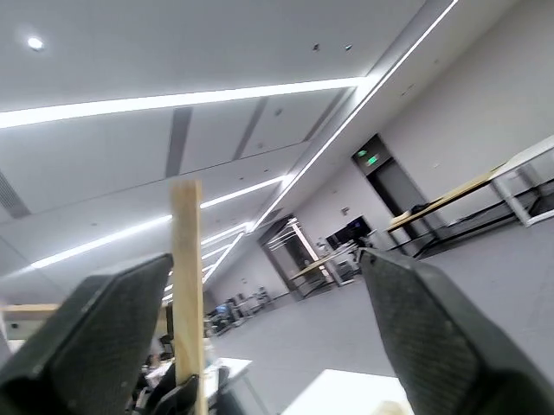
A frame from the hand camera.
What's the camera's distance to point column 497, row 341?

5.4 centimetres

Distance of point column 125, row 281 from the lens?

7.0 centimetres

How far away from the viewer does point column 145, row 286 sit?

7.9 centimetres

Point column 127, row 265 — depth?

7.6 centimetres

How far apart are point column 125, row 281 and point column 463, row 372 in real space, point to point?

8.1 centimetres

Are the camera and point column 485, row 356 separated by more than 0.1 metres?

no

